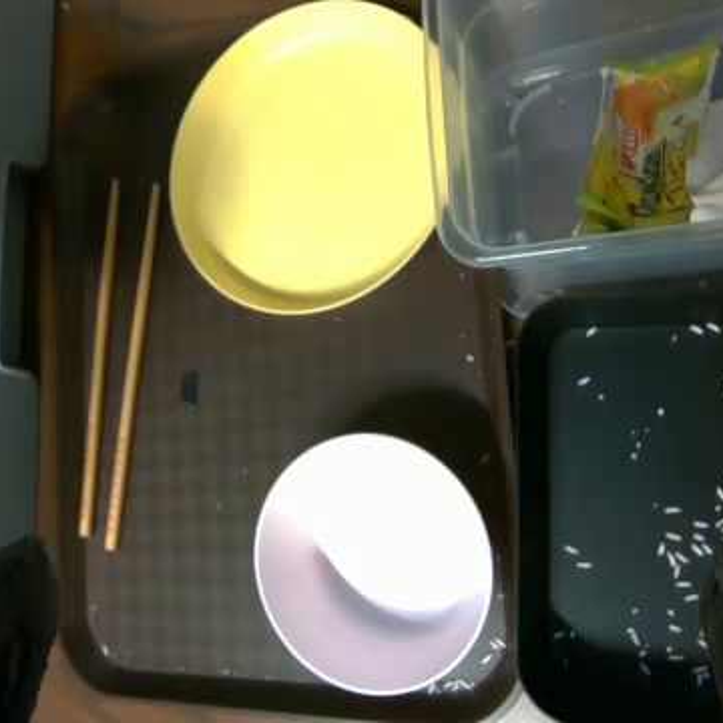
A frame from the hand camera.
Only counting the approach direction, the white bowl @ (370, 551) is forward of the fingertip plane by 203 mm.
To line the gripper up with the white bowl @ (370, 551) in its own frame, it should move 2 mm left and 168 mm down.
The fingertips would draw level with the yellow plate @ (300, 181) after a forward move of 326 mm.
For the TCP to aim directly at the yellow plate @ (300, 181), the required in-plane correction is 45 mm left and 6 mm up.
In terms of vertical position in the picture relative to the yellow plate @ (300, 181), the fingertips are further down.
